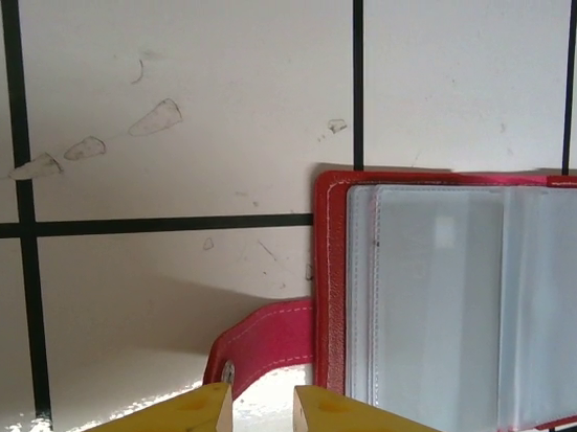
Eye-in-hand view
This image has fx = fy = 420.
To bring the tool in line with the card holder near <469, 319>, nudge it right.
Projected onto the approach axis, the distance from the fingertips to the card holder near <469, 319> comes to 54 mm.
